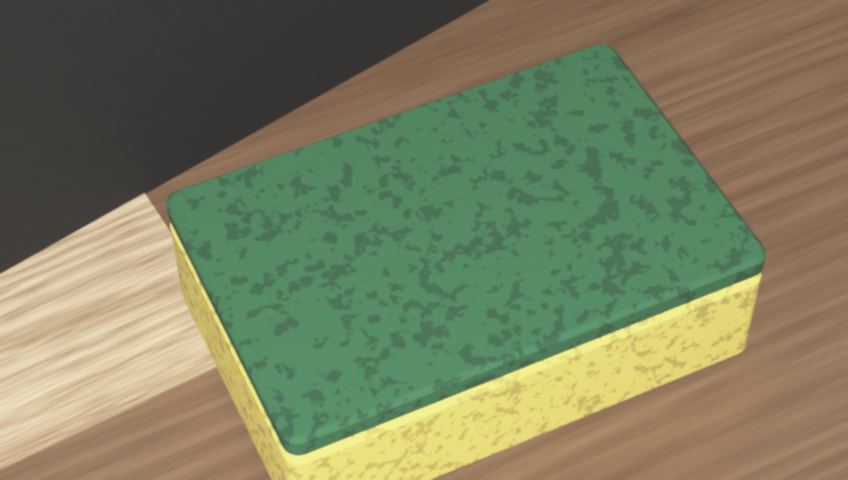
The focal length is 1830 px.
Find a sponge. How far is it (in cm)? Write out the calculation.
Location: (464, 274)
Opposite edges: (216, 365), (720, 189)
Size in the image = √((720 − 216)² + (365 − 189)²) = 534 px
Actual size ≈ 11.0 cm
Distance from the camera = focal length × actual size / size in the image = 1830 × 11.0 / 534 = 37.7 cm
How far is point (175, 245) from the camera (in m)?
0.380
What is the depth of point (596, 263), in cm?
36.2
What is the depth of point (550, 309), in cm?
35.5
